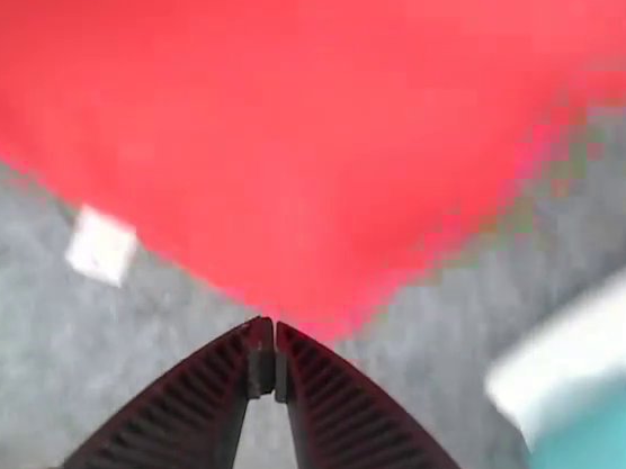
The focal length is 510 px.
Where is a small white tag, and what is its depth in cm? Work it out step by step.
Position in the image: (103, 251)
Endpoints: (73, 234), (129, 262)
Span in pixels = sqrt((129 - 73)^2 + (262 - 234)^2) = 63 px
Actual span: about 2.2 cm
Distance = focal length * actual span / span in pixels = 510 * 2.2 / 63 = 17.8 cm
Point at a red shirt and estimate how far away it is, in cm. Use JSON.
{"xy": [275, 128], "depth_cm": 16.5}
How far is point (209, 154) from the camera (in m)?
0.169
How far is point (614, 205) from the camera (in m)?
0.176
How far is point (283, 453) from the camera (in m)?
0.225
